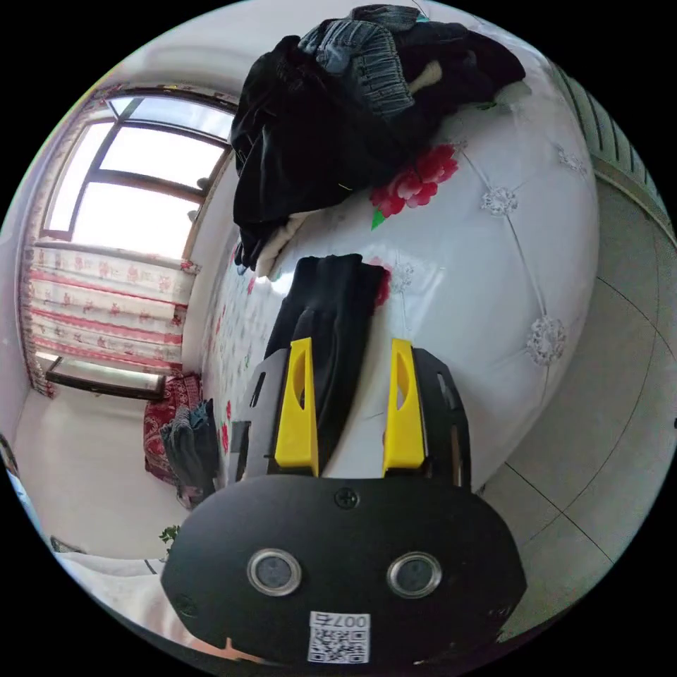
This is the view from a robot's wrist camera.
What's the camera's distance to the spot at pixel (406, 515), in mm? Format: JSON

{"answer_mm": 39}

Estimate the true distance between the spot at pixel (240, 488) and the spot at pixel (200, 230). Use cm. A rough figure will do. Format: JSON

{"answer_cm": 213}

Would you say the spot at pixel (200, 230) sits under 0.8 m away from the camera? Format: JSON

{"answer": false}

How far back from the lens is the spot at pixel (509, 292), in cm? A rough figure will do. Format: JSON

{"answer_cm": 11}

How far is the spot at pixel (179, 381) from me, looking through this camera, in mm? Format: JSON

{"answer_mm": 1729}

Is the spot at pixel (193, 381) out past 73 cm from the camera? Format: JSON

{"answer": true}

